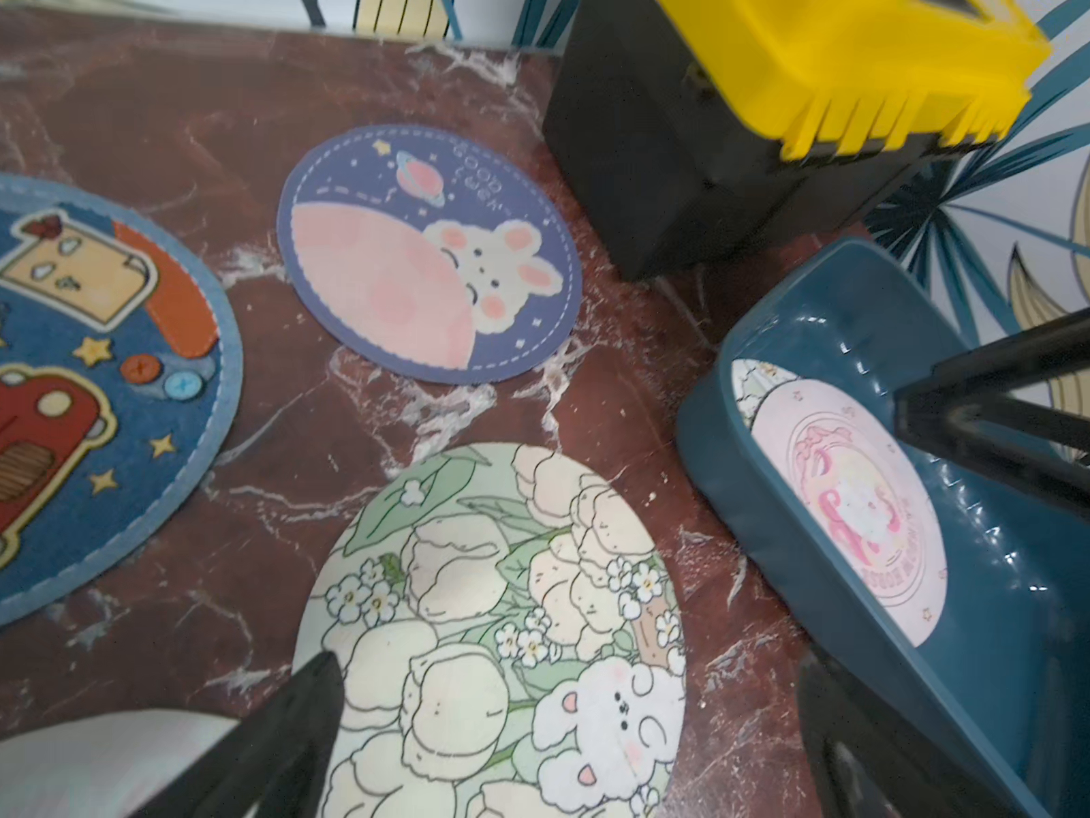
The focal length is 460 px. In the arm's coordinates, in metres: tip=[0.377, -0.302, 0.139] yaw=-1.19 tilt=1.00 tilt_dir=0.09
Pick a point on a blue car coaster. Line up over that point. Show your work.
Blue car coaster: pixel (57, 397)
Where the gripper would land: (452, 660)
Gap right in the picture ≈ -0.162 m
Gap up in the picture ≈ 0.087 m
Picture right, in the arm's axes = (cos(yaw), sin(yaw)) = (cos(-1.19), sin(-1.19)) = (0.372, -0.928)
Picture up, in the arm's axes = (-sin(yaw), cos(yaw)) = (0.928, 0.372)
Move = gap right × picture right + gap up × picture up = -0.162 × (0.372, -0.928) + 0.087 × (0.928, 0.372) = (0.020, 0.183) m
Target = tip + move = (0.377, -0.302) + (0.020, 0.183) = (0.397, -0.119) m
Length of the move = √(0.020² + 0.183²) = 0.184 m
Already lined up (within 0.02 m)? 0.184 ≥ 0.02, so no
